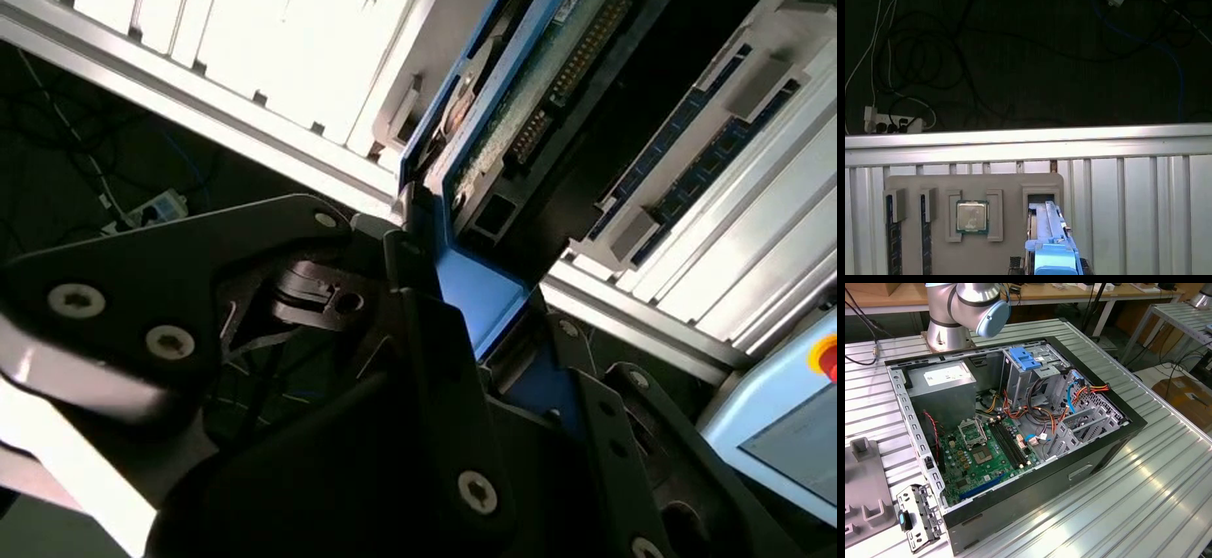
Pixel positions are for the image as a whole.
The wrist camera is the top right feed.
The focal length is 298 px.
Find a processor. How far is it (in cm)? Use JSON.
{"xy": [973, 216], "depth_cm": 33.3}
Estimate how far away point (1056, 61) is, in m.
1.193
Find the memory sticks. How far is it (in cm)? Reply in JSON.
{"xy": [894, 249], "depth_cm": 33.1}
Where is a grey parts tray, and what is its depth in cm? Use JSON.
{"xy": [937, 183], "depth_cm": 34.2}
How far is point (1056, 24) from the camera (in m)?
1.187
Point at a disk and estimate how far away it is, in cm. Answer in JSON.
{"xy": [1047, 227], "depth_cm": 17.6}
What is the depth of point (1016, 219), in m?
0.345
